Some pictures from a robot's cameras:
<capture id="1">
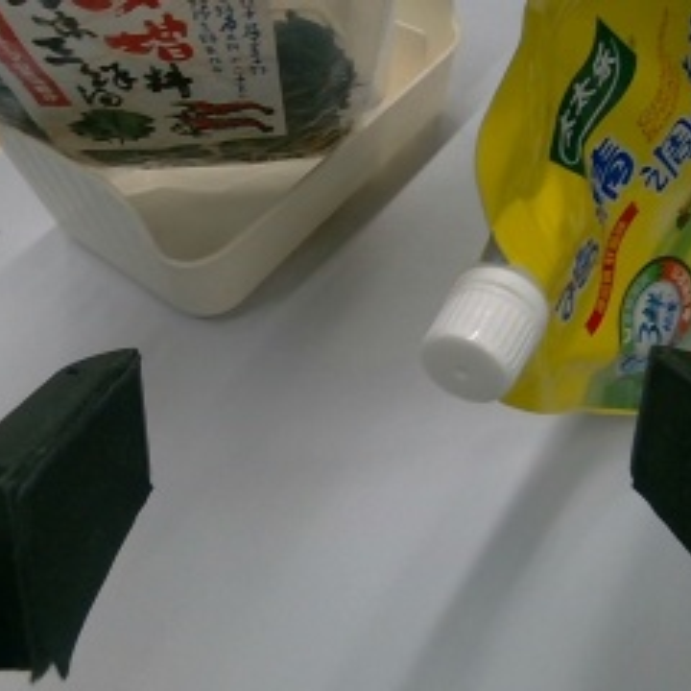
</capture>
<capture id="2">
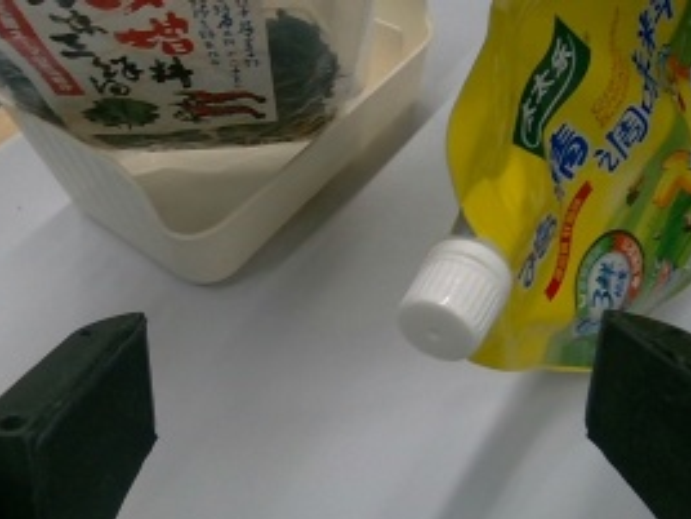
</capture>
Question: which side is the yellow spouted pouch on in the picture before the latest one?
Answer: Right.

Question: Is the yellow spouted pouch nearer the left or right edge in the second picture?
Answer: Right.

